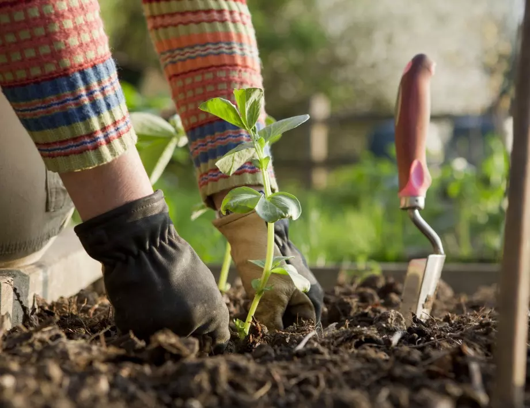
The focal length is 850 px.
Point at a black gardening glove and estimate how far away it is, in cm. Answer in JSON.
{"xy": [154, 273], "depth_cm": 70.6}
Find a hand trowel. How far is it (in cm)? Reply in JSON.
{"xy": [416, 183], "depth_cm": 86.2}
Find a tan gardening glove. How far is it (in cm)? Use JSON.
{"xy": [283, 288], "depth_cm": 79.6}
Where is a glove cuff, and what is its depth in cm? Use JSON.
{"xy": [127, 229], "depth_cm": 70.2}
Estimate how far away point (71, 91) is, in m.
0.692
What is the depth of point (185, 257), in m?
0.728
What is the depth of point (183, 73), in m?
0.868
